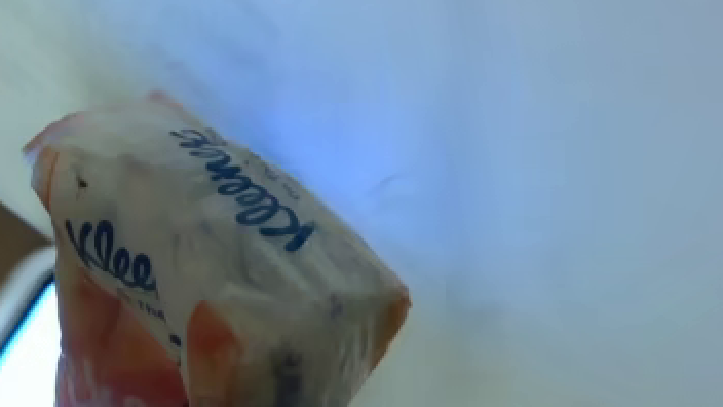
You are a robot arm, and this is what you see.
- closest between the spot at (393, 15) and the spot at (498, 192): spot at (393, 15)
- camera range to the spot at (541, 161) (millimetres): 223
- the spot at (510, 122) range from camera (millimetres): 216
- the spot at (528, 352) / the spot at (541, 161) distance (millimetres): 96
